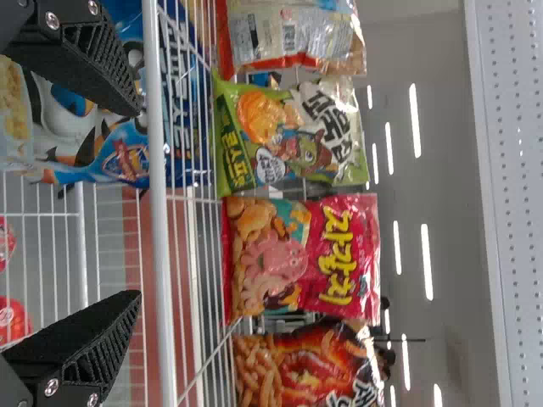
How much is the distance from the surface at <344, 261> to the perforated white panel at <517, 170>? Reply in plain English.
Approximately 0.267m.
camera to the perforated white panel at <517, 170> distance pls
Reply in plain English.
Roughly 0.445m from the viewpoint.
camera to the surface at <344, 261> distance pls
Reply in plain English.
The depth is 0.424m.
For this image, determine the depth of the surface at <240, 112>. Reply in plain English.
Roughly 0.401m from the viewpoint.
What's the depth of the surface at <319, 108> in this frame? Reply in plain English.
It's about 0.449m away.
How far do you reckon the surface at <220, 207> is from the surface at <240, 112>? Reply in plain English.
Straight line: 0.121m.
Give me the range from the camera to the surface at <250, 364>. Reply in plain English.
Depth: 0.419m.
